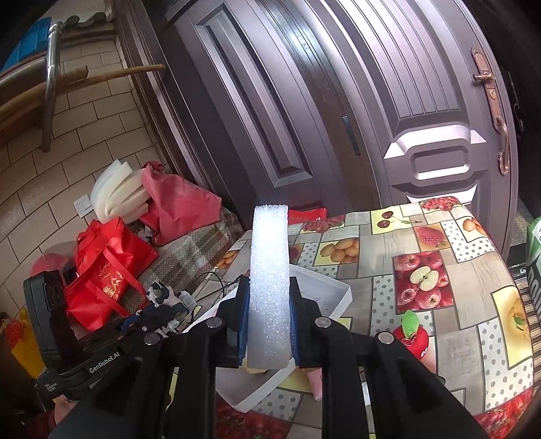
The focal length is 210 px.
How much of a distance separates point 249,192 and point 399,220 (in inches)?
29.34

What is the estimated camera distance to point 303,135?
81.4 cm

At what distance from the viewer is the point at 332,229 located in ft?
2.064

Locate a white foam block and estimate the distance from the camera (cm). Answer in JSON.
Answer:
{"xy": [269, 270], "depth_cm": 10.9}

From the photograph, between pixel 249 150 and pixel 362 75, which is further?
pixel 249 150

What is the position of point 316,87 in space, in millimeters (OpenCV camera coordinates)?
(163, -479, 573)

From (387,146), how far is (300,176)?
423 mm

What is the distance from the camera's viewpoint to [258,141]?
0.928 m

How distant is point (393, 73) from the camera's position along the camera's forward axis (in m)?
0.506

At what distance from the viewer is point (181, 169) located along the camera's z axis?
0.945 m

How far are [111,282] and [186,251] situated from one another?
1.026ft

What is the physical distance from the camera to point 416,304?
292 millimetres

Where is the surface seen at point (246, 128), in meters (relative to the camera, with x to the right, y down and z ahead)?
(-0.103, -0.478, 0.913)

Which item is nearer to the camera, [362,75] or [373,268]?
[373,268]

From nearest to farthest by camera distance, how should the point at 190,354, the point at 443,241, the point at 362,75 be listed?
the point at 190,354, the point at 443,241, the point at 362,75

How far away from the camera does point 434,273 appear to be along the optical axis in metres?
0.320

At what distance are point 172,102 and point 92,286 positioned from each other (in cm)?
84.8

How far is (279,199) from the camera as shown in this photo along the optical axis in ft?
3.474
